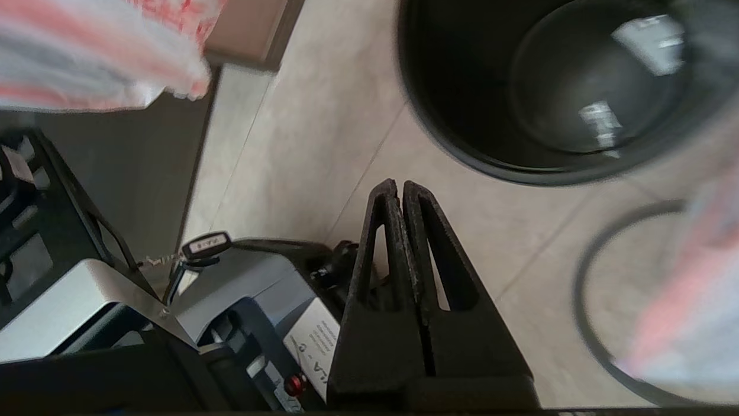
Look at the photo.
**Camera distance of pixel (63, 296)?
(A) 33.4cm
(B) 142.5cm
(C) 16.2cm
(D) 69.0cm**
A

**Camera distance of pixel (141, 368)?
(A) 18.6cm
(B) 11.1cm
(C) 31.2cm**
C

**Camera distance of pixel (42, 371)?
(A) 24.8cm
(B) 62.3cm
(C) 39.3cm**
A

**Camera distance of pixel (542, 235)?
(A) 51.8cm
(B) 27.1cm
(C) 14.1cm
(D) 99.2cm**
A

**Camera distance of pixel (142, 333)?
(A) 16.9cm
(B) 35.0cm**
B

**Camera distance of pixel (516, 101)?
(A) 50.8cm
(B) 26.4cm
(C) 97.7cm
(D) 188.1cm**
A

